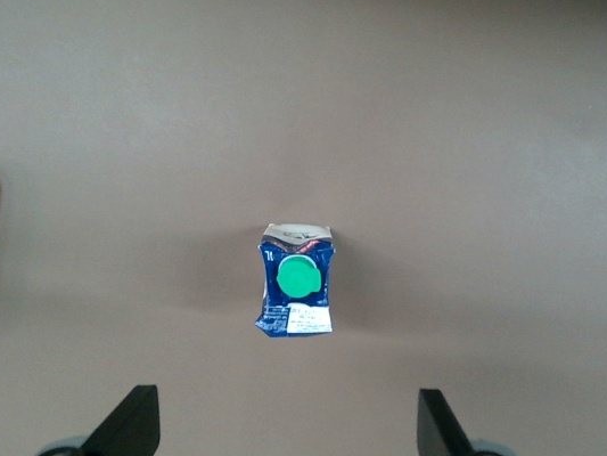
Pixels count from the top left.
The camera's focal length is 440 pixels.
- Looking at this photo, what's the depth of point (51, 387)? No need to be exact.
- about 571 millimeters
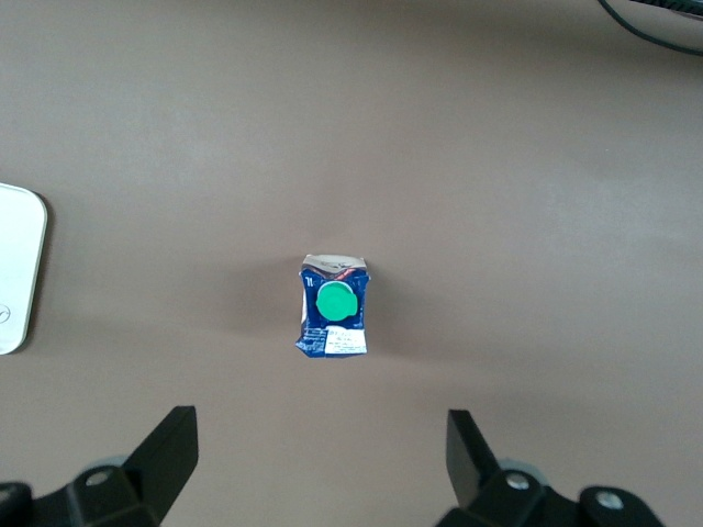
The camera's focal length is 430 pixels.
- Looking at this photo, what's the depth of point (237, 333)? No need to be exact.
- about 566 millimeters
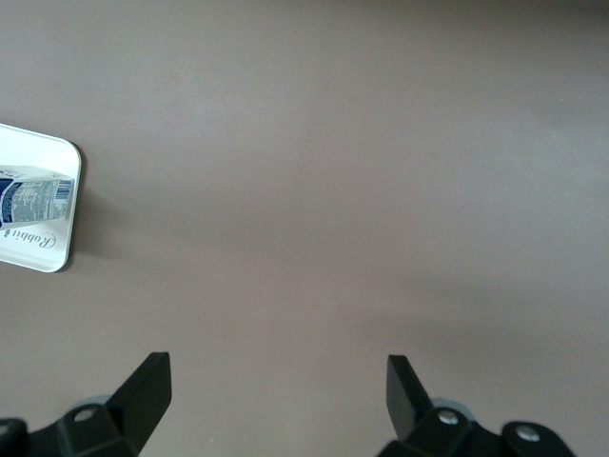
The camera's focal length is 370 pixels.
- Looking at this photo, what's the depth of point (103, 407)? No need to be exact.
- about 110 millimeters
